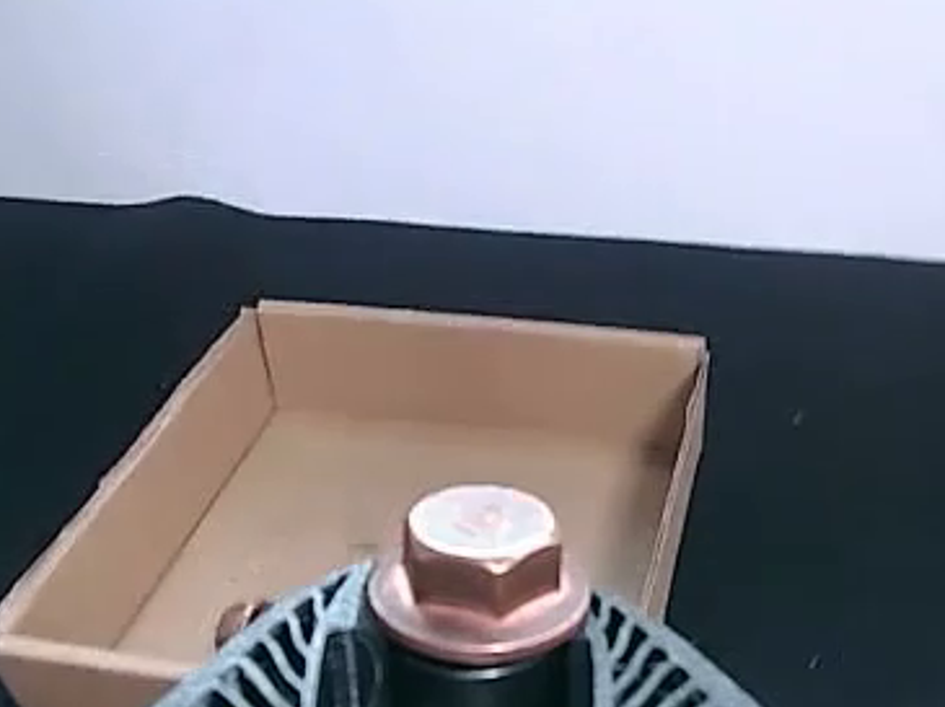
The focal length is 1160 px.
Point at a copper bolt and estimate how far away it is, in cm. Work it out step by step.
Pixel: (480, 589)
Endpoints: (381, 620), (561, 540)
Apparent size = sqrt((561 - 381)^2 + (620 - 540)^2) = 197 px
Physical size ≈ 2.0 cm
Depth = focal length * physical size / apparent size = 1160 * 2.0 / 197 = 11.8 cm
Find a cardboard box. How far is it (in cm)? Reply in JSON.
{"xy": [280, 470], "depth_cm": 39.3}
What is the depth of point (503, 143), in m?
0.489
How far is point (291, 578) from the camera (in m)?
0.352
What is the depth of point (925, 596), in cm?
33.5
